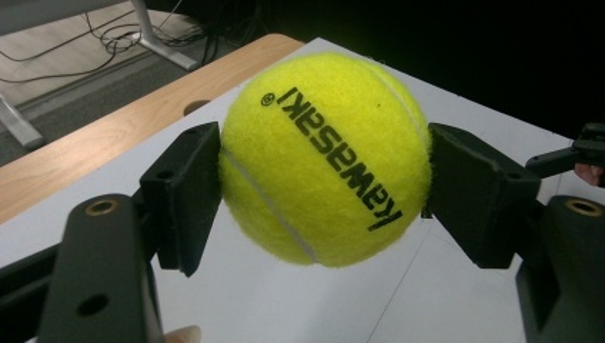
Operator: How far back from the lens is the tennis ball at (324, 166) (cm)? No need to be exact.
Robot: 9 cm
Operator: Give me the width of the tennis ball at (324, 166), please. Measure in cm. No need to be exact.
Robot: 7 cm
